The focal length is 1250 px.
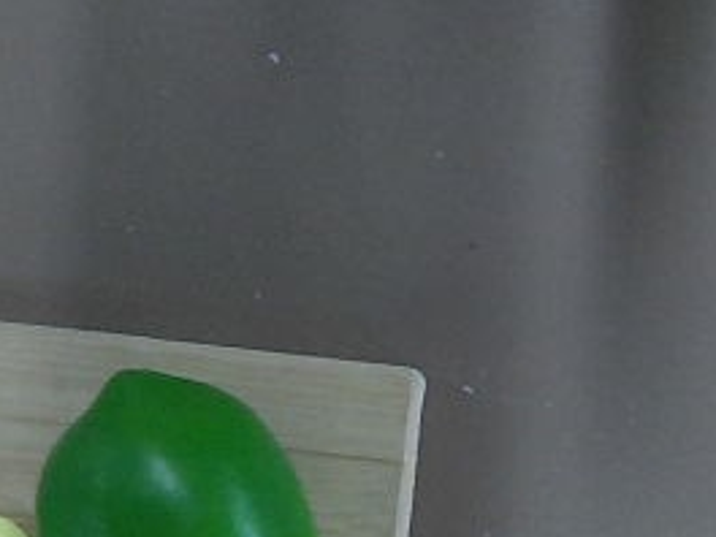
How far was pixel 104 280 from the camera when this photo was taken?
0.312m

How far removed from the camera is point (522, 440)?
0.295 metres

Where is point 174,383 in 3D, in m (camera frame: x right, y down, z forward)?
(-0.037, 0.024, 0.264)

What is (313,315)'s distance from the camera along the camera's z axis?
303 millimetres

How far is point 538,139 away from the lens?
295 millimetres

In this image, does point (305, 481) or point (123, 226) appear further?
point (123, 226)

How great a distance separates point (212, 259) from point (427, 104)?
6.3cm

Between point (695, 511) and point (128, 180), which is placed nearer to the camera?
point (695, 511)

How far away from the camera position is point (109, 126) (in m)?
0.312

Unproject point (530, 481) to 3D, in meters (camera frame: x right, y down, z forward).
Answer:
(0.041, 0.051, 0.295)

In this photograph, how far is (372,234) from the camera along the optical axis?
11.85 inches

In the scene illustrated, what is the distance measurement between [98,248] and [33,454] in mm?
51

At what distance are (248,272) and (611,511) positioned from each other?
104mm

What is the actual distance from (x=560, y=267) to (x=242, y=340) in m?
0.078

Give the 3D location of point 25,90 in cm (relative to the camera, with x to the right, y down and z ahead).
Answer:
(-7.9, -4.3, 31.5)

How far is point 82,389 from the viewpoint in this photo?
0.296 m

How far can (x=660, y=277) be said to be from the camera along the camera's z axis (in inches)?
11.40

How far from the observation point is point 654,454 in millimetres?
290

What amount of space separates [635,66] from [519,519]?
0.364ft

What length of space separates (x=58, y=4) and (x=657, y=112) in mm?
146

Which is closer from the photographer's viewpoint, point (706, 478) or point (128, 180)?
point (706, 478)
